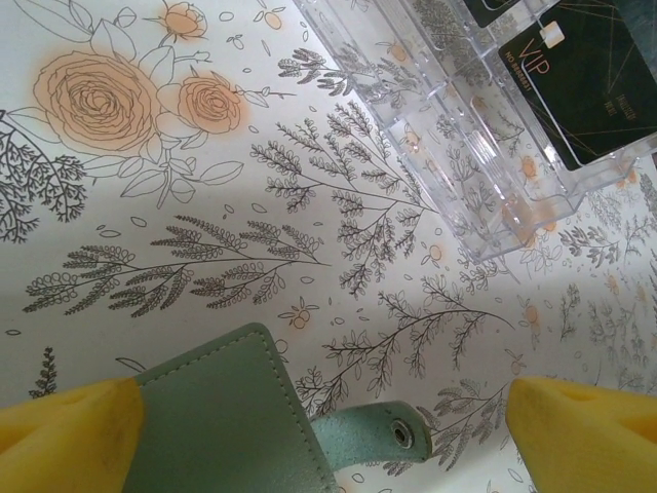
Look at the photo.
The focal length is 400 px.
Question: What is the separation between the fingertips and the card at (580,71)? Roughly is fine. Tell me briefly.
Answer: Close to 221 mm.

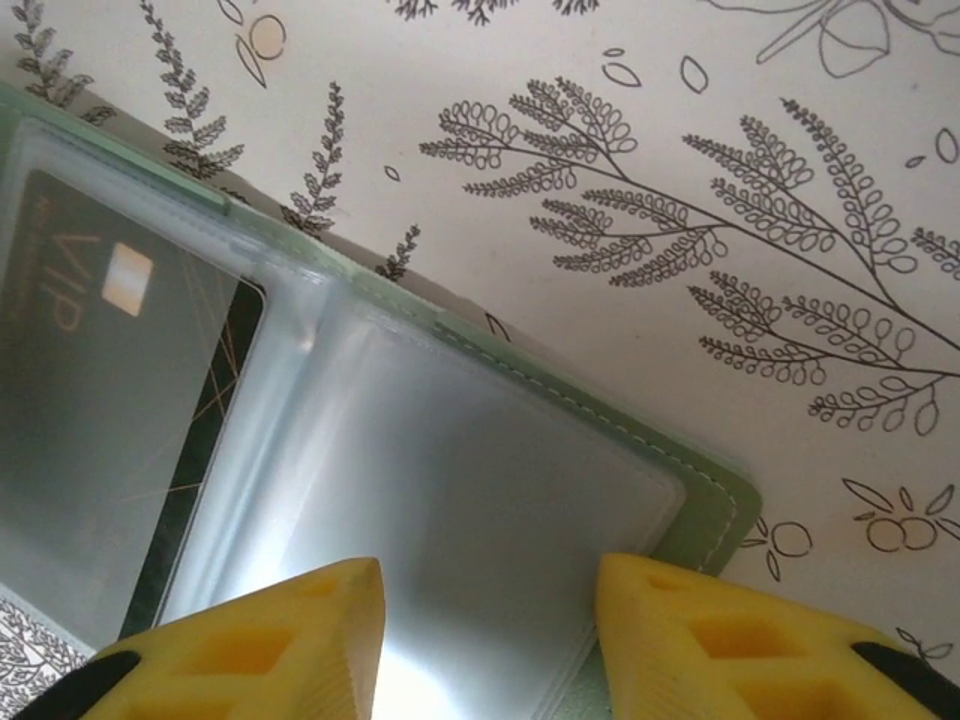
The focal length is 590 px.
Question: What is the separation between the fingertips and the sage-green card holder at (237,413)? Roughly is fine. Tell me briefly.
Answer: Close to 53 mm.

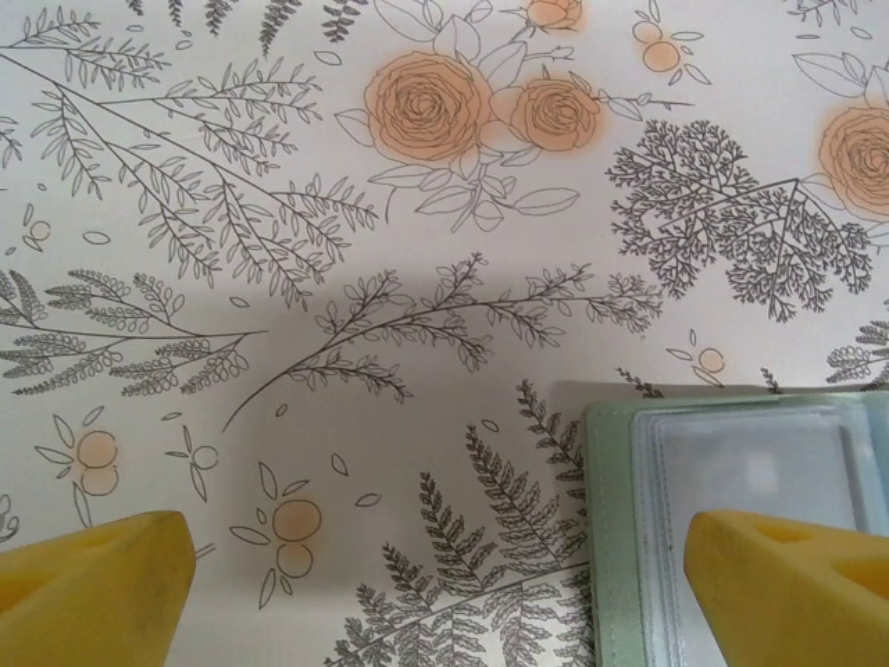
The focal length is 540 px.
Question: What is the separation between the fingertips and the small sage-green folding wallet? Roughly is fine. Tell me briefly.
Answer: Close to 114 mm.

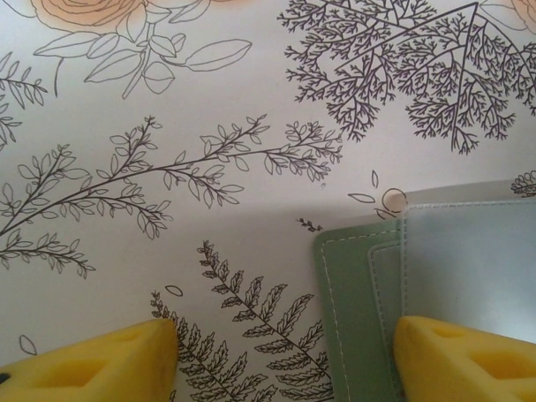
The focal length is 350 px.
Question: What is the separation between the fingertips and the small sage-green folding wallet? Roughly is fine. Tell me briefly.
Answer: Close to 57 mm.

